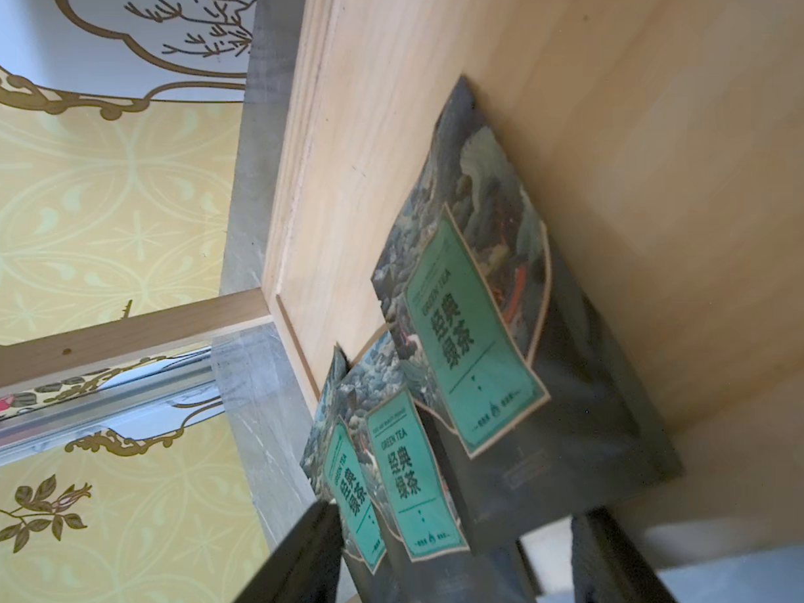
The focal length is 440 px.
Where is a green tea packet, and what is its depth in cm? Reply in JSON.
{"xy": [551, 439], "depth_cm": 9.8}
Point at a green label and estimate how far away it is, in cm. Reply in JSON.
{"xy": [402, 450], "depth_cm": 15.7}
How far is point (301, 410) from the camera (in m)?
0.34
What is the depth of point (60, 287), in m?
0.41
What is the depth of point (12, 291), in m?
0.39
